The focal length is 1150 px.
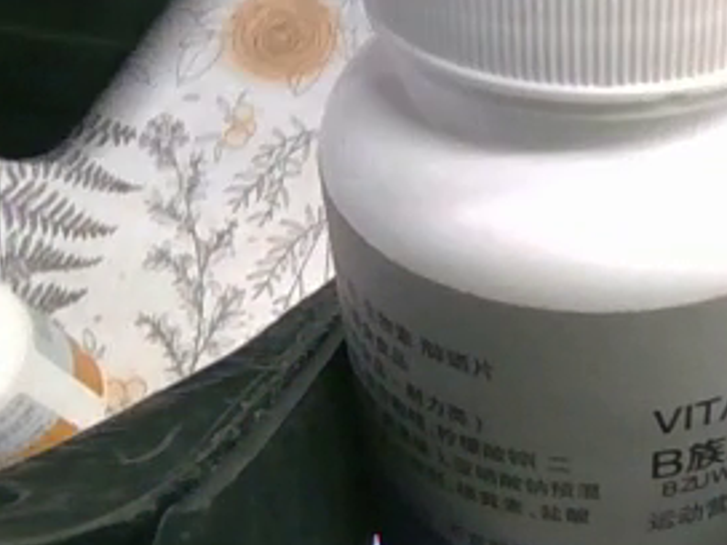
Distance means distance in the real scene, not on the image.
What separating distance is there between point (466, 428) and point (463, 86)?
31mm

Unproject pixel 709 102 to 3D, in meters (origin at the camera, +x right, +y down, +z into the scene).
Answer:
(0.025, -0.012, 0.079)

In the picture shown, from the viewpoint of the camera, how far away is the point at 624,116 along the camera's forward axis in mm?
80

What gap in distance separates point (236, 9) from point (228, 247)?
0.339ft

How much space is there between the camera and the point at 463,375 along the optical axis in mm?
95

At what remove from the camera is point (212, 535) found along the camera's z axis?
0.084 m

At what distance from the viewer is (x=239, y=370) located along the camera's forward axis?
0.110m

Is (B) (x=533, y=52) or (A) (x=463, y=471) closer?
(B) (x=533, y=52)

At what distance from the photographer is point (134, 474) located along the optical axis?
0.087 metres

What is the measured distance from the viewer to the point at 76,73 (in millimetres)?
85

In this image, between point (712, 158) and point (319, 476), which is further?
point (319, 476)

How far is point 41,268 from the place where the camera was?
1.490 feet

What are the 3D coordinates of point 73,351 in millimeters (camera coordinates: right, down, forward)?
(-93, 25, 420)

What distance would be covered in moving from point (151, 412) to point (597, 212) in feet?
0.136

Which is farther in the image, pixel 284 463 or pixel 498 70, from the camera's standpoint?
pixel 284 463

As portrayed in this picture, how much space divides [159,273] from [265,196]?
47mm

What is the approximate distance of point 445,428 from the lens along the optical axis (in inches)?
3.97

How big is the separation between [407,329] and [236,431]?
0.050 feet

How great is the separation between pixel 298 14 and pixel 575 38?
414 mm

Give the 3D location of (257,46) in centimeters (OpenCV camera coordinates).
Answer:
(-4.0, -9.2, 47.5)

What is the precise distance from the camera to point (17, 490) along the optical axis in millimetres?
85
